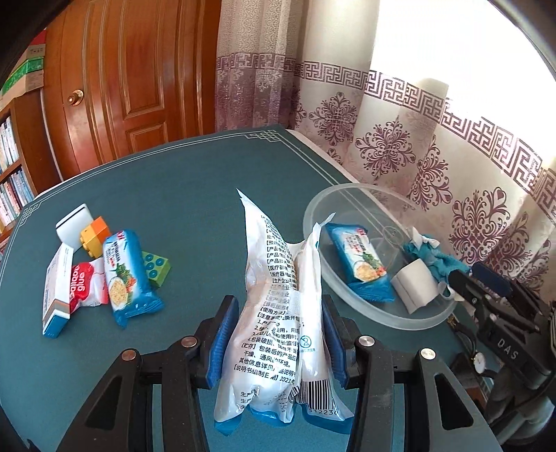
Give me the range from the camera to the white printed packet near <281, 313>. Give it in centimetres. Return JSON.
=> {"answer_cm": 9.0}
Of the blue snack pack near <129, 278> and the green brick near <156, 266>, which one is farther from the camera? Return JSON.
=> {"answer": "green brick"}
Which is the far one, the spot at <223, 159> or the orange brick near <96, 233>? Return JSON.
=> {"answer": "spot at <223, 159>"}
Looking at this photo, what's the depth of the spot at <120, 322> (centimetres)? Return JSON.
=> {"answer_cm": 15.7}
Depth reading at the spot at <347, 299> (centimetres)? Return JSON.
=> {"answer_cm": 17.8}
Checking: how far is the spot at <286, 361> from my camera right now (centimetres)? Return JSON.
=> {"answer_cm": 7.9}
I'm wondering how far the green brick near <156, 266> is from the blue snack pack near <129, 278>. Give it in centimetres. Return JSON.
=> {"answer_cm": 3.7}
